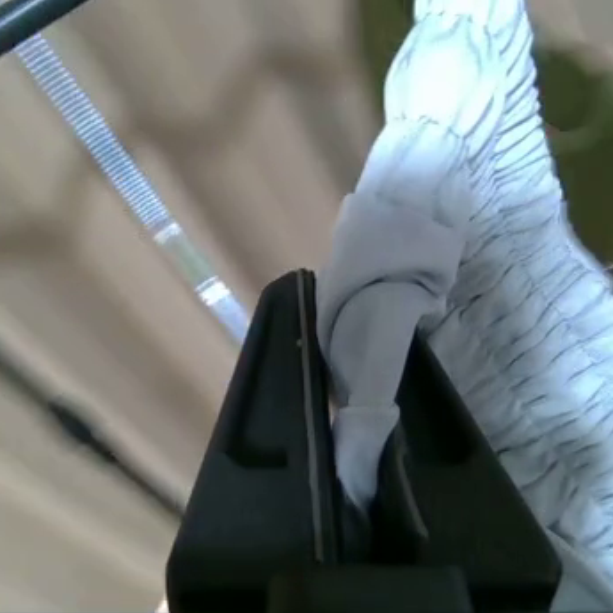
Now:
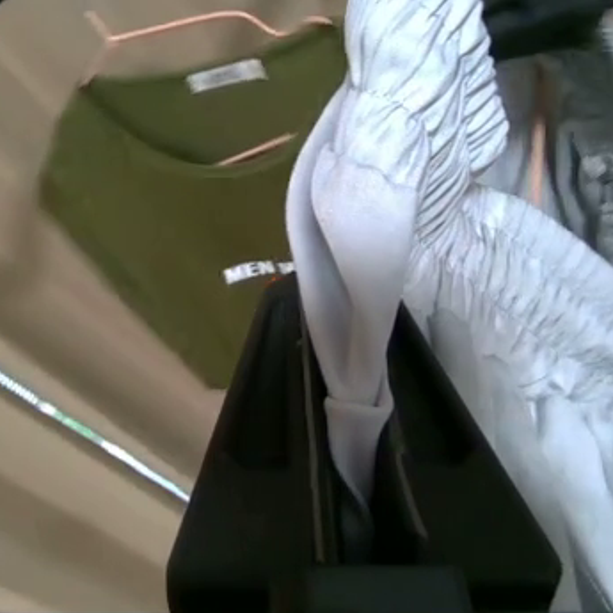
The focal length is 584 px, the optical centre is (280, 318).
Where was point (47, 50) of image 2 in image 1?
out of view
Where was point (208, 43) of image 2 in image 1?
out of view
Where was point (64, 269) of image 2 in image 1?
[259, 139]
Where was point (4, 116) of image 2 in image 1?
out of view
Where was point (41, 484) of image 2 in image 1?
[180, 337]
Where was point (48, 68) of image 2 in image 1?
out of view
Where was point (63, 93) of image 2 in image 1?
out of view
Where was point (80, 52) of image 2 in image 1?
out of view
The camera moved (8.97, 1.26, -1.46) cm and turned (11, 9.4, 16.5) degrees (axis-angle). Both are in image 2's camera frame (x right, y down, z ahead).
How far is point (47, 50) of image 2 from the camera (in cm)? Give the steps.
Match in image 1: out of view, so can't triangulate
Estimated depth ≈ 65.1 cm
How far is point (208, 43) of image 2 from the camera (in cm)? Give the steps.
Match in image 1: out of view, so can't triangulate
Estimated depth ≈ 74.6 cm
